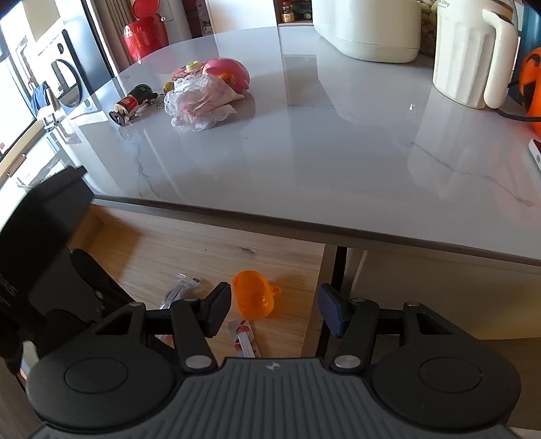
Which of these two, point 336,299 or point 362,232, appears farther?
point 362,232

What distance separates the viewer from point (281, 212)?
0.146m

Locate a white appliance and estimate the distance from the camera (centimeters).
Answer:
(368, 30), 21.4 centimeters

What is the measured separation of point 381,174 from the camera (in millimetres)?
153

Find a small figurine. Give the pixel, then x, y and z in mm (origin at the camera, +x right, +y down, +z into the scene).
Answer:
(132,102), at (-169, -150, 237)

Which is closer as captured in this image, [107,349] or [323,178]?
[107,349]

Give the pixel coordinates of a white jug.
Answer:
[470,57]

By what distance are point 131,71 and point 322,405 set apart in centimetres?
71.0

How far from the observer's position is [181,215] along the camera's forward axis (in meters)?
0.159

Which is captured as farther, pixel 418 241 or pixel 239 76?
pixel 239 76

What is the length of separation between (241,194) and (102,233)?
356mm

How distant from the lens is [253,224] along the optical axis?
146 millimetres

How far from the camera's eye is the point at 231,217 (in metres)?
0.149

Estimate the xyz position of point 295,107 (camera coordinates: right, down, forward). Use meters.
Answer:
(0.019, -0.113, 0.213)

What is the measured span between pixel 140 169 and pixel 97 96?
1.403 ft

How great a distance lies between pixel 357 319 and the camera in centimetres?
7.9

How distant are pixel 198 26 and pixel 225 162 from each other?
1970mm

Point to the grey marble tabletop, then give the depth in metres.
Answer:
[338, 152], 0.170 metres

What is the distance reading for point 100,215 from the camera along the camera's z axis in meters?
0.360

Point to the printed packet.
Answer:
(244,337)

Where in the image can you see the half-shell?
(254,297)

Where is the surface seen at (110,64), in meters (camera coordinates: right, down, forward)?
(-1.123, -1.133, 1.173)

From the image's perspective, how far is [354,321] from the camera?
0.256 ft
